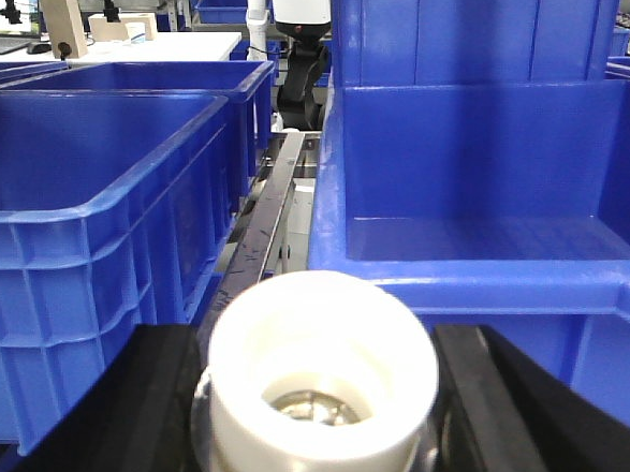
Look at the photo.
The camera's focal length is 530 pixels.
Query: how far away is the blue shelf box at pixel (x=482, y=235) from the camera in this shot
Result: 24.0 inches
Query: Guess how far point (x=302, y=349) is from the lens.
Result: 4.1 inches
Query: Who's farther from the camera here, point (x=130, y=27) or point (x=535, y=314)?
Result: point (x=130, y=27)
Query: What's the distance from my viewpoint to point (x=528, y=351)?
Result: 10.1 inches
